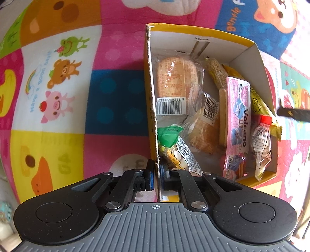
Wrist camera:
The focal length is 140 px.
### is the spot at pixel (246, 45) behind the spot at pixel (90, 18) depth-wise
No

### is the spot at pixel (242, 169) behind the spot at pixel (70, 90) depth-wise
No

### is the spot at pixel (165, 39) behind the spot at pixel (240, 65) depth-wise
No

### Find the depth of the spot at pixel (118, 104). Tell me briefly.
Around 195 millimeters.

### From the spot at pixel (242, 169), how far is the spot at pixel (70, 90)? Tell me briefly.
approx 267 millimeters

### How far is the spot at pixel (246, 45) from the spot at pixel (118, 104)? Tell me briefly.
The distance is about 201 millimeters.

